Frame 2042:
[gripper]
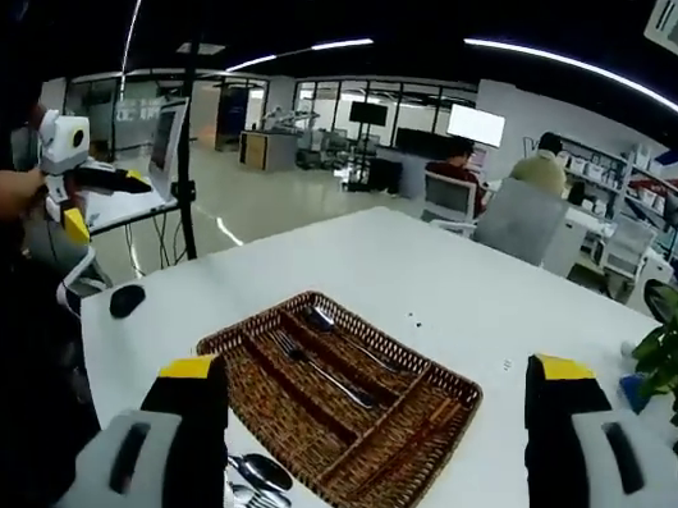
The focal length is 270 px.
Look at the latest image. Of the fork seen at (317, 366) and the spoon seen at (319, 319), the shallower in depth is the fork.
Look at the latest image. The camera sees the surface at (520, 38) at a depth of 80.6 inches.
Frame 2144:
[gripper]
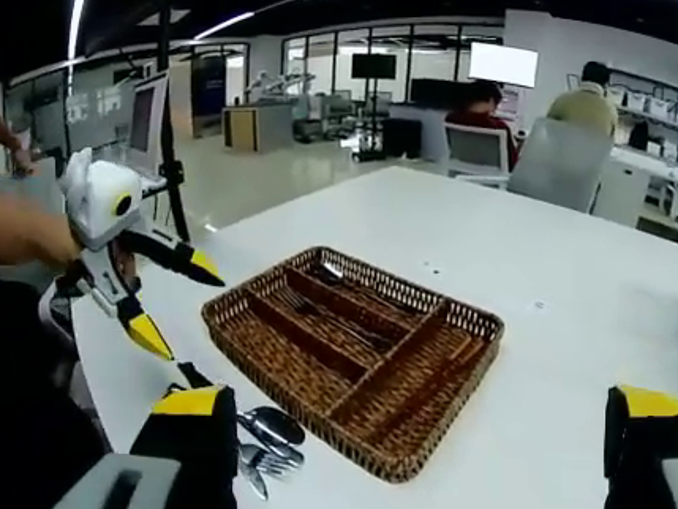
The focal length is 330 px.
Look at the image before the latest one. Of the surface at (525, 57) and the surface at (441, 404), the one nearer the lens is the surface at (441, 404).
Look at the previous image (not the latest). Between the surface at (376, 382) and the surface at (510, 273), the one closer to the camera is the surface at (376, 382).
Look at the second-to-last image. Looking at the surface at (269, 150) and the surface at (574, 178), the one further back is the surface at (269, 150).
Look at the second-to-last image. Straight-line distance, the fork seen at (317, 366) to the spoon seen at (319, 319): 3.9 inches.
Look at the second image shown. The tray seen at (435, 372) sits 15.5 inches from the camera.
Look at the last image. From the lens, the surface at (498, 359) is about 16.6 inches away.
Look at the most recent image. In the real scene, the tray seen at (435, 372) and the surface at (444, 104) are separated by 178.7 inches, point to point.
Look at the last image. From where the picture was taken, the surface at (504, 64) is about 95.7 inches away.
